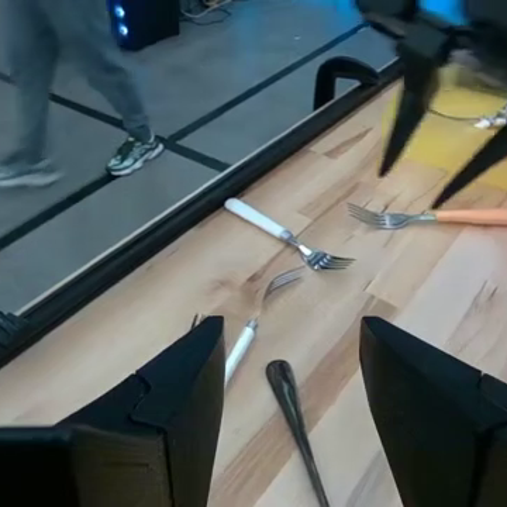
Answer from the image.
Lateral offset, tool tip to the white handle at x=235, y=204 in inches? A rough figure will do. Format: JSON Count right as positive.
Answer:
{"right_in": -1}
My camera shows the dark handle at x=279, y=372; should I move up or down in this frame to point straight at it? Format: JSON
Answer:
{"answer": "down"}
